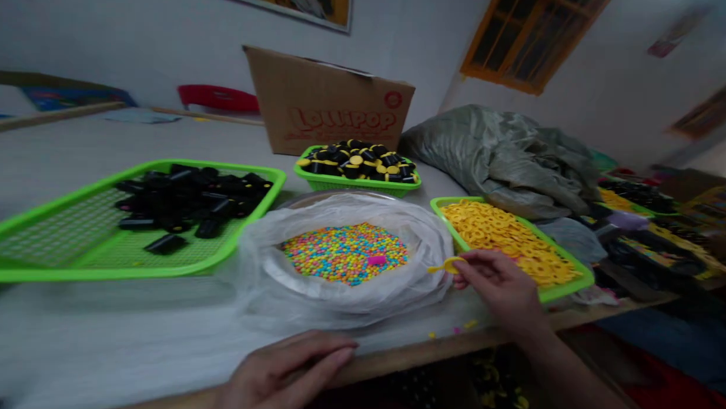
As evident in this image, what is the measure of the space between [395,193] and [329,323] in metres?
0.421

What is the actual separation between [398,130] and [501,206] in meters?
0.519

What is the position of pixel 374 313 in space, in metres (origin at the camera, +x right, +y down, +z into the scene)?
(0.017, 0.206, 0.268)

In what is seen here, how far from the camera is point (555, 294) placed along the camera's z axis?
30.3 centimetres

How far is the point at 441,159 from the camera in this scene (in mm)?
790

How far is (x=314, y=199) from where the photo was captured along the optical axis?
0.440 metres

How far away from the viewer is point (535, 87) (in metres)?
1.313

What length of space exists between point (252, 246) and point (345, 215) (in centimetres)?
14.3

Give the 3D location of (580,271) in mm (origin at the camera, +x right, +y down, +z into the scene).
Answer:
(460, 190, 318)

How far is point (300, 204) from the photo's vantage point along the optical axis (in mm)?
414

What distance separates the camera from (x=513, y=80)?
1277 millimetres

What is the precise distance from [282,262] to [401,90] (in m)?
0.716

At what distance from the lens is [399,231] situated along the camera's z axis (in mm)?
384

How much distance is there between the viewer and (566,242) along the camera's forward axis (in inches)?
14.28

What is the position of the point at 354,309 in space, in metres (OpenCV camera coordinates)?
(-0.009, 0.187, 0.260)

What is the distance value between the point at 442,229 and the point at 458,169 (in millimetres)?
469

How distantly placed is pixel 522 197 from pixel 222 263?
64.6 centimetres

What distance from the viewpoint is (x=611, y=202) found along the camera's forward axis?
636 millimetres
